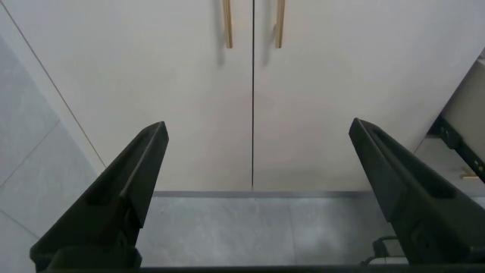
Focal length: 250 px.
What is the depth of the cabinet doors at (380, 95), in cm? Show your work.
Physical size ≈ 38.0 cm
Edge pixels: (255, 95), (451, 95)
Size in the image = 451 - 255 = 196 px
Distance from the camera = focal length · physical size / size in the image = 250 · 38.0 / 196 = 48.5 cm
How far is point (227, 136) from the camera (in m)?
0.531
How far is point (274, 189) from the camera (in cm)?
67.0
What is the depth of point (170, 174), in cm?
62.8
